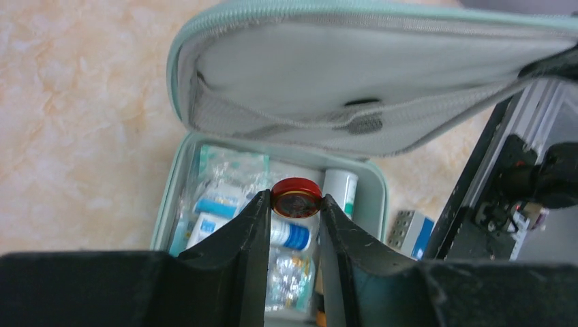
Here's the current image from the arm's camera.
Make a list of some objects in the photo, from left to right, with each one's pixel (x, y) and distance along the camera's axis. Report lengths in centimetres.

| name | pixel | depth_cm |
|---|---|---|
| clear plastic packet | [182, 231] | 33.3 |
| clear plastic packet | [227, 179] | 35.1 |
| clear plastic packet | [291, 275] | 37.5 |
| white bottle | [297, 237] | 36.5 |
| white bottle | [341, 185] | 38.7 |
| blue and white box | [410, 233] | 42.7 |

